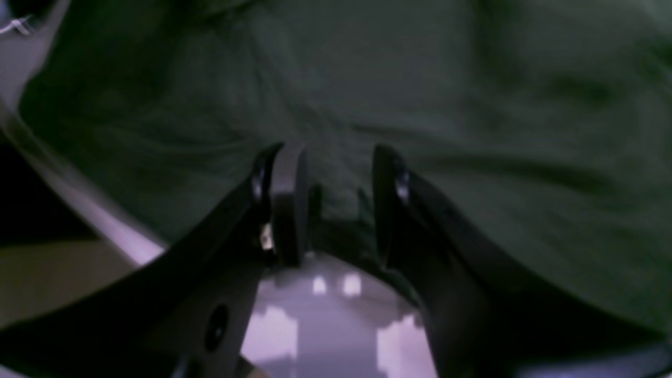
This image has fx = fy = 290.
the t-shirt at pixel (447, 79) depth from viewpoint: 212 mm
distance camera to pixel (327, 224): 234 mm
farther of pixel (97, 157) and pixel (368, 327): pixel (97, 157)
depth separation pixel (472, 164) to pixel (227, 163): 45 mm
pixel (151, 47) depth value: 274 mm
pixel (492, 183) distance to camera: 208 mm
